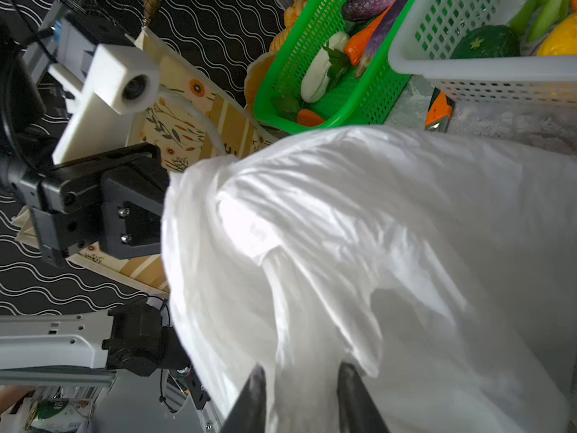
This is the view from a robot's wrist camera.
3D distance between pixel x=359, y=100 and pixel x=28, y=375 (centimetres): 82.0
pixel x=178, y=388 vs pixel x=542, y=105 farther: pixel x=178, y=388
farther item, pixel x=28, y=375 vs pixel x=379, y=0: pixel x=28, y=375
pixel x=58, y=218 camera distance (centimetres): 18.9
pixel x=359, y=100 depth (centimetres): 32.7
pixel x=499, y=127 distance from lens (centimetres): 29.1
